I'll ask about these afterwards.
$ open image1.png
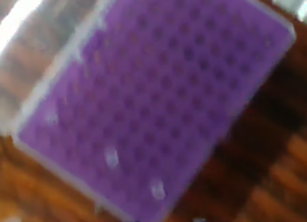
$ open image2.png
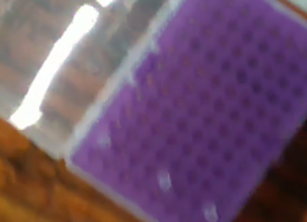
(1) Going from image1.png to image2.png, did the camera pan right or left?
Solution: Left
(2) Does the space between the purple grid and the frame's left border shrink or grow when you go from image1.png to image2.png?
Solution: Grow
